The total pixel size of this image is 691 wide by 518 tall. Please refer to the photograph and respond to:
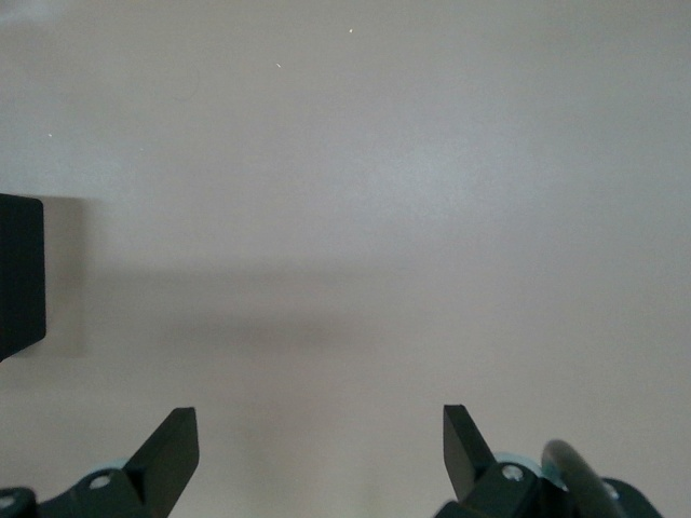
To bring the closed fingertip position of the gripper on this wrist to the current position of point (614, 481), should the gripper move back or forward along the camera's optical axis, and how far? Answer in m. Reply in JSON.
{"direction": "back", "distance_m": 0.066}

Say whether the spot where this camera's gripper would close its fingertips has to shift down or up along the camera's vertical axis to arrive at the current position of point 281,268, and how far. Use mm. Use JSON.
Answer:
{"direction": "up", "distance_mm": 48}

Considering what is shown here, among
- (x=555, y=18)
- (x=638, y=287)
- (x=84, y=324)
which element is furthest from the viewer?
(x=84, y=324)

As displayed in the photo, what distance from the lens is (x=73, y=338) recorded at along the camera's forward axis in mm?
661

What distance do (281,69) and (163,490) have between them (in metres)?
0.591

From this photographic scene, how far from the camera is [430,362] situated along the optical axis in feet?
2.105

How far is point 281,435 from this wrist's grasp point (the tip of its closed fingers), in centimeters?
55.5

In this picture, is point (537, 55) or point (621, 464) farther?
point (621, 464)

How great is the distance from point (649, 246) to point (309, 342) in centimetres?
52.6

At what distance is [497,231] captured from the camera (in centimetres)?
61.6

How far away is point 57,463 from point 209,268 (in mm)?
427

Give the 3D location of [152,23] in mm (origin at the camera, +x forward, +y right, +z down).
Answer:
(601, -284, -346)

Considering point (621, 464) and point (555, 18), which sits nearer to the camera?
point (555, 18)

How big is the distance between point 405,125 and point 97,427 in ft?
2.246

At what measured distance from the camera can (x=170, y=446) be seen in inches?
5.00

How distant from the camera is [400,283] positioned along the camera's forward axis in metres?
0.630

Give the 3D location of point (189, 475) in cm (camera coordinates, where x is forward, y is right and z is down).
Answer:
(14.6, -5.6, 7.6)

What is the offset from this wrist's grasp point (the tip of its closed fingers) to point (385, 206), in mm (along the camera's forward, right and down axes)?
(454, 66, -140)

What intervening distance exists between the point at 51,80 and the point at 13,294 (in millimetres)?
319

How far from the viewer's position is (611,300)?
62.1cm

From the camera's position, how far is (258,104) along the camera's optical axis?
1.996ft

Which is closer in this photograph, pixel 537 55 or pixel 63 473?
pixel 537 55

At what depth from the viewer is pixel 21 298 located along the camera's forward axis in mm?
589

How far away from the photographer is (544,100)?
1.943ft

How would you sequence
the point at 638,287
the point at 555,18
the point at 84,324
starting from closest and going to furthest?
the point at 555,18 → the point at 638,287 → the point at 84,324

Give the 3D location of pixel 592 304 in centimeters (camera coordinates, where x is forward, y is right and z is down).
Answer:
(62.3, 36.6, 6.6)

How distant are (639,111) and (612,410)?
447mm
